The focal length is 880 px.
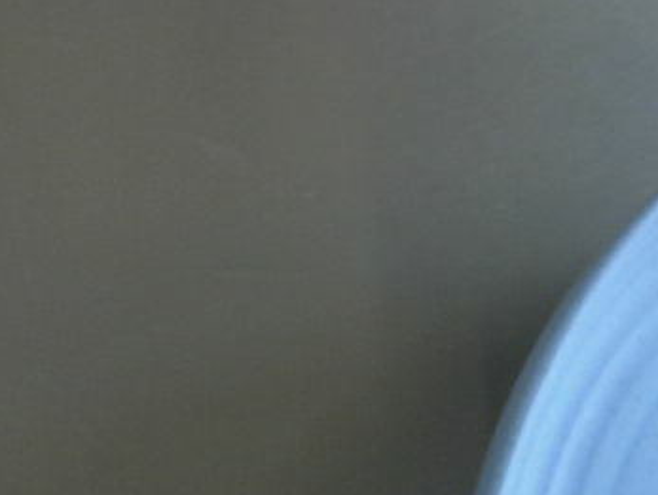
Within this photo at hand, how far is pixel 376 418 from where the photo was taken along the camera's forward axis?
0.673 feet

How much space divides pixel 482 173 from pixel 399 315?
40mm

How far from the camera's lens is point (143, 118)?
0.642 feet

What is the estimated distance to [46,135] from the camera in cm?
19.2

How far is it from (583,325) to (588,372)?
11 mm

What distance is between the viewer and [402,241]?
20.7 cm

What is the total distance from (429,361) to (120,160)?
84 mm

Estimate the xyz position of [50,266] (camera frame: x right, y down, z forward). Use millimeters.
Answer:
(-59, 4, 192)

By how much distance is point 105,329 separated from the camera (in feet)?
0.639

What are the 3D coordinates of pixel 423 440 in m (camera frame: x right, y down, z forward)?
(0.022, 0.045, 0.207)

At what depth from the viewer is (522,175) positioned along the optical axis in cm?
21.3

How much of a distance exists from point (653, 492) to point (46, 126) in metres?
0.151

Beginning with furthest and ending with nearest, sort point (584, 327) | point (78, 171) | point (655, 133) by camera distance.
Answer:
1. point (655, 133)
2. point (78, 171)
3. point (584, 327)

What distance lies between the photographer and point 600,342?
17.6cm

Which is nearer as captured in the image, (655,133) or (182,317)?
(182,317)

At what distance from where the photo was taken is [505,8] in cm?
21.2

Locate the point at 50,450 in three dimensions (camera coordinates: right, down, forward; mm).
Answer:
(-59, 43, 193)

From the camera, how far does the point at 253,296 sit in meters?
0.201

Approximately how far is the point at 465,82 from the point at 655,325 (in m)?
0.072

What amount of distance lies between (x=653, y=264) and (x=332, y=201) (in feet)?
0.237

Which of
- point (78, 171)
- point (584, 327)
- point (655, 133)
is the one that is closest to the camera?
point (584, 327)

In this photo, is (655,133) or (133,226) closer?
(133,226)

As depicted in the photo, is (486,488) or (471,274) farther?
(471,274)
